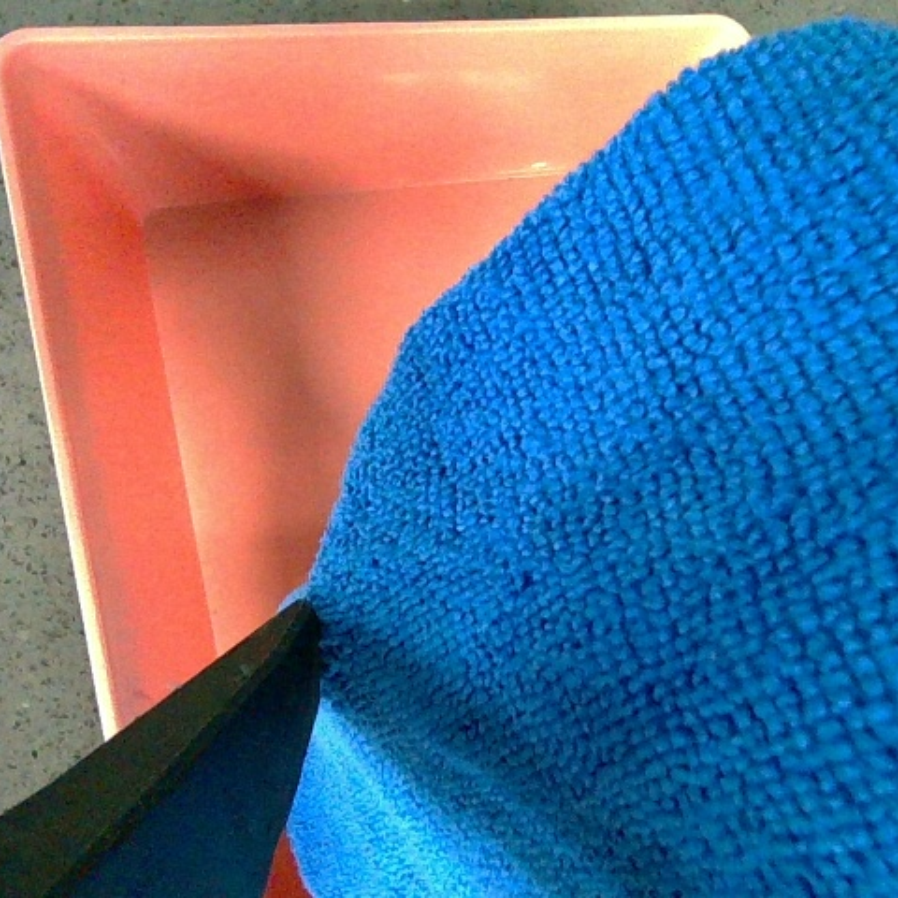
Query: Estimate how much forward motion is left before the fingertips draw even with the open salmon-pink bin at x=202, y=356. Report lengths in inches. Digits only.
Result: 8.0
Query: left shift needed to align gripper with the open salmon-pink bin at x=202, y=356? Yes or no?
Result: yes
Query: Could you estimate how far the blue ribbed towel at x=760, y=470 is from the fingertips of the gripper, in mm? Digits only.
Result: 43
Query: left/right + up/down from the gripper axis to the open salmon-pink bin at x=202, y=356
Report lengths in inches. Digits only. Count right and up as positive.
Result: (-5.9, -1.7)
